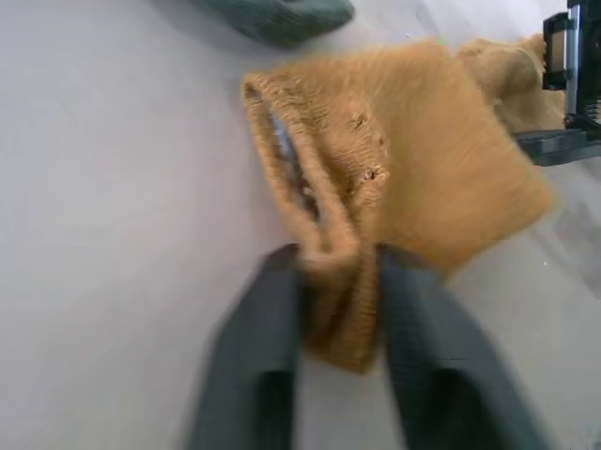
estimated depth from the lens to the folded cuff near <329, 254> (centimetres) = 9
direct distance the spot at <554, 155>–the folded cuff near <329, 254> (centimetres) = 13
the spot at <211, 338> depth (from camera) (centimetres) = 9
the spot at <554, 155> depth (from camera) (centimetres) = 16
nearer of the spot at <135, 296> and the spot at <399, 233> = spot at <135, 296>
